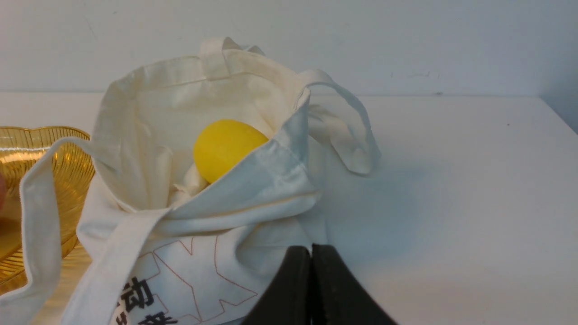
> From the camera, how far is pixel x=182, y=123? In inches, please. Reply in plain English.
The camera is 17.1 inches from pixel x=182, y=123.
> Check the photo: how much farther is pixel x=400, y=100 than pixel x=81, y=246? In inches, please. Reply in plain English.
Pixel x=400, y=100 is 8.5 inches farther back.
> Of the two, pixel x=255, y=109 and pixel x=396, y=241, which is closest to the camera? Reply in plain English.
Pixel x=396, y=241 is closest.
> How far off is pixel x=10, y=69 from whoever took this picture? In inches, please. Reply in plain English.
Pixel x=10, y=69 sits about 23.8 inches away.
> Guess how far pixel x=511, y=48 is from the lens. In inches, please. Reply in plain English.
20.4 inches from the camera.
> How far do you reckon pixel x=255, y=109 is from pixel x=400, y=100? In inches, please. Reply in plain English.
About 8.9 inches, straight-line.
